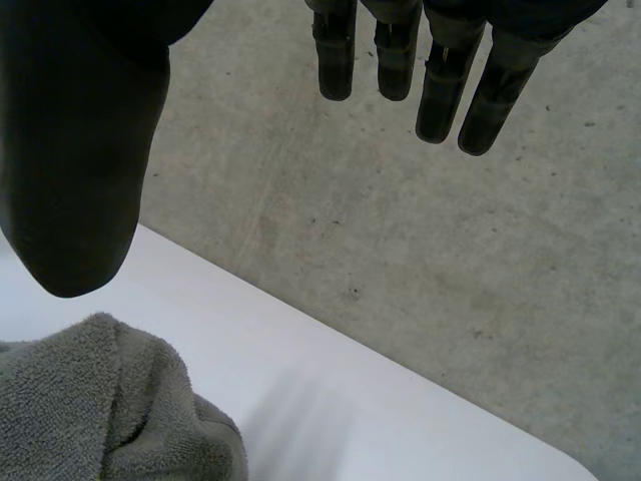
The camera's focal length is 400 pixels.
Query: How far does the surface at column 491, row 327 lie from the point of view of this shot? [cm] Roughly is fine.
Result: 61
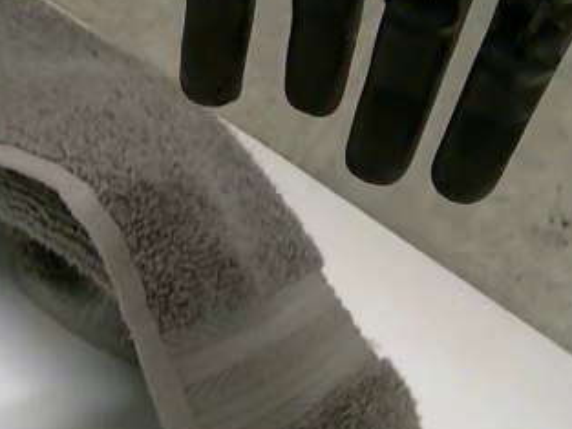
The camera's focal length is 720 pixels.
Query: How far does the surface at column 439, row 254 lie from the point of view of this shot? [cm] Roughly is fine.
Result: 60
